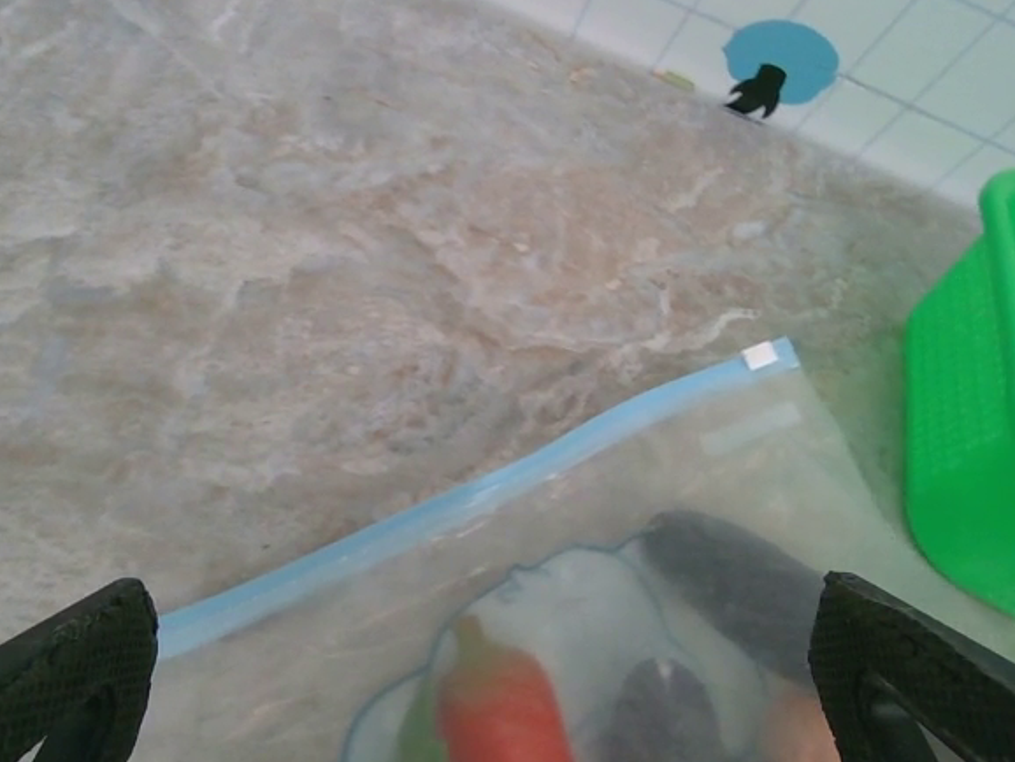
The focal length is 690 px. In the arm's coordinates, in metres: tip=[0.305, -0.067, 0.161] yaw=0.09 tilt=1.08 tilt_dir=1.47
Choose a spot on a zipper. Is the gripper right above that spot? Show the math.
Zipper: pixel (478, 496)
Going straight down, the gripper lands at: (319, 728)
Gap right in the picture ≈ 0.054 m
Gap up in the picture ≈ 0.087 m
Picture right, in the arm's axes = (cos(yaw), sin(yaw)) = (cos(0.09), sin(0.09)) = (0.996, 0.090)
Picture up, in the arm's axes = (-sin(yaw), cos(yaw)) = (-0.090, 0.996)
Move = gap right · picture right + gap up · picture up = 0.054 · (0.996, 0.090) + 0.087 · (-0.090, 0.996) = (0.046, 0.092) m
New position = tip + move = (0.305, -0.067) + (0.046, 0.092) = (0.351, 0.025) m
Distance to move = √(0.046² + 0.092²) = 0.103 m
Lined up (within 0.02 m)? 0.103 ≥ 0.02, so no
